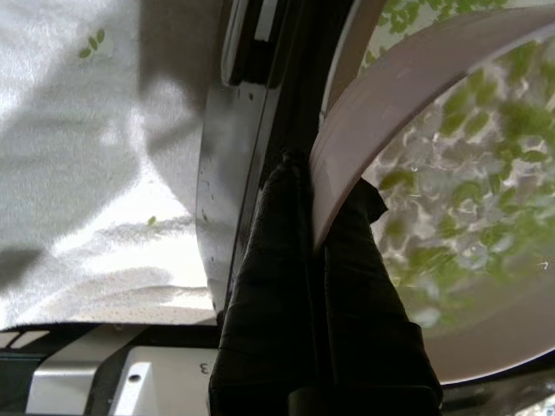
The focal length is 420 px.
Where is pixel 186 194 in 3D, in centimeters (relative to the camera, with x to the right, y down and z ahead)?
(-7.6, -1.1, 35.8)

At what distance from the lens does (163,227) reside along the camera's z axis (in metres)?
0.366

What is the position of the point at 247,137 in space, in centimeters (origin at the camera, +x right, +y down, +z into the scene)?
(-1.2, -2.8, 16.8)

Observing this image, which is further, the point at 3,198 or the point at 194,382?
the point at 194,382

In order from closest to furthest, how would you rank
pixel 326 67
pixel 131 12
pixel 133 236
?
pixel 326 67
pixel 131 12
pixel 133 236

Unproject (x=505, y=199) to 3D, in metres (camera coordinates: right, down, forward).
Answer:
(0.083, -0.003, 0.159)

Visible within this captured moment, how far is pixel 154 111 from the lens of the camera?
31.0cm

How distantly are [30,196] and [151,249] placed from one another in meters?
0.105

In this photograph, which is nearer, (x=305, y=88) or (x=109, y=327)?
(x=305, y=88)

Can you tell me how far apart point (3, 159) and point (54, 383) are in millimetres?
210

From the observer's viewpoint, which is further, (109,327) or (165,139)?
(109,327)

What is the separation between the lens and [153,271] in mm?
389

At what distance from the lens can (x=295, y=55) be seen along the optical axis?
14.1cm

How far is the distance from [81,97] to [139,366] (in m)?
0.264

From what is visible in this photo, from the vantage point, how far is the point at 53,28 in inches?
10.23

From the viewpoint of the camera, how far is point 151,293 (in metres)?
0.401

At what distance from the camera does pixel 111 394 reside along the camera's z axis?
0.410 m

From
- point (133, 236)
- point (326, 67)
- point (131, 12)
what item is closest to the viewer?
point (326, 67)

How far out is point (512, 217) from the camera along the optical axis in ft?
0.526

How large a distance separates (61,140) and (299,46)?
0.746 ft

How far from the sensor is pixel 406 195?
0.525 ft

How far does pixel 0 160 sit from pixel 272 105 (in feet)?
0.787

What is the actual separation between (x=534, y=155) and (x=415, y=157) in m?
0.040
